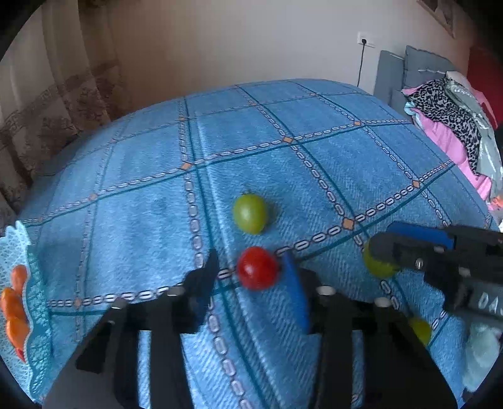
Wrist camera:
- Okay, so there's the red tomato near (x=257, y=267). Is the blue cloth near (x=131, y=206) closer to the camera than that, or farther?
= farther
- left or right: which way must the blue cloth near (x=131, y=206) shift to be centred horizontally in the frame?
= right
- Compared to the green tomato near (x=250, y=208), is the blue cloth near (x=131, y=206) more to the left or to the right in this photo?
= left
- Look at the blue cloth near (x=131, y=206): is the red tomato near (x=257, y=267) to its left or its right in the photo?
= right
